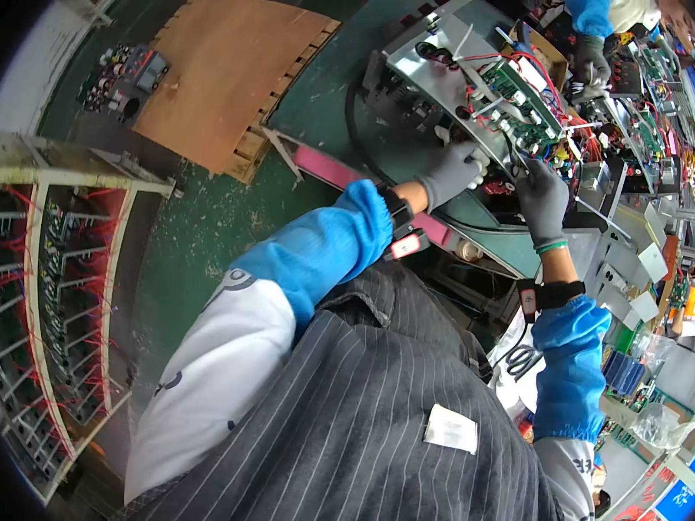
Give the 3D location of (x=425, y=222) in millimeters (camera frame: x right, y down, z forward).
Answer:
(298, -145, 986)

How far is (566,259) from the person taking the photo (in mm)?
283

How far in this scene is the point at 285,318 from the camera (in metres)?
0.24

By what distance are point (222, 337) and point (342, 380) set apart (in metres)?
0.10

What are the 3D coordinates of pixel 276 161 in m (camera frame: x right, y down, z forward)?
(-0.341, -0.462, 1.161)

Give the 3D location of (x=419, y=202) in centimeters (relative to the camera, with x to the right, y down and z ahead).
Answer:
(9.2, -7.5, 32.7)

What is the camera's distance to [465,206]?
539mm

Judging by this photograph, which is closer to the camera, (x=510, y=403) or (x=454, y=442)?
(x=454, y=442)

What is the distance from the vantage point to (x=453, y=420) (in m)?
0.16

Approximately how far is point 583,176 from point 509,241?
0.27 metres

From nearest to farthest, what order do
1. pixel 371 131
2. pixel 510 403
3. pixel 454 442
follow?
1. pixel 454 442
2. pixel 371 131
3. pixel 510 403

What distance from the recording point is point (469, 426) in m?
0.17

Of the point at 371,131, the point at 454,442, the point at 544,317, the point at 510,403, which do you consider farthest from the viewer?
the point at 510,403

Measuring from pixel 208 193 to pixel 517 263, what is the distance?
130.3 centimetres

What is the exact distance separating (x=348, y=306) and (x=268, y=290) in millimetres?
143

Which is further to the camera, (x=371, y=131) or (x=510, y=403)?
(x=510, y=403)

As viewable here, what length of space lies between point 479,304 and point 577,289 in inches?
20.31

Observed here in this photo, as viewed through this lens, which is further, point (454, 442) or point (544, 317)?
point (544, 317)

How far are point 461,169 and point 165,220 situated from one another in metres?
1.40

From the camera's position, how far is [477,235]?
0.56m

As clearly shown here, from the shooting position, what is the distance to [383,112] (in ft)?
1.63

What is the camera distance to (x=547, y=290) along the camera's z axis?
308 mm

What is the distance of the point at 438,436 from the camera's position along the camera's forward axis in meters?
0.15
